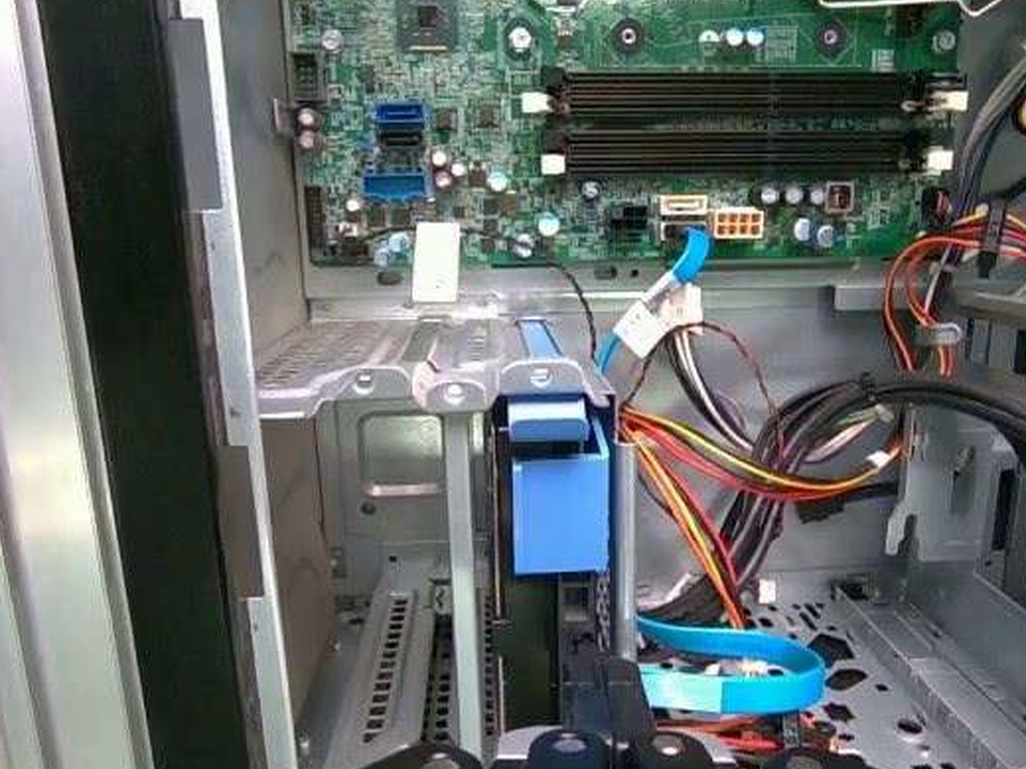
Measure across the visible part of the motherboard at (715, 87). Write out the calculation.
Actual span ≈ 23.8 cm
Opposite edges: (293, 87), (961, 87)
Apparent span = 961 - 293 = 668 px
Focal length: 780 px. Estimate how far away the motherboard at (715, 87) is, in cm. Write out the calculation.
Depth = focal length · actual span / apparent span = 780 · 23.8 / 668 = 27.8 cm
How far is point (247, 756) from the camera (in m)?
0.159
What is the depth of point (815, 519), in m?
0.342
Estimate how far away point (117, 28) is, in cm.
12.7
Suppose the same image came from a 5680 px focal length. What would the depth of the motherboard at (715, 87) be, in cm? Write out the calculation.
Depth = focal length · actual span / apparent span = 5680 · 23.8 / 668 = 202.4 cm
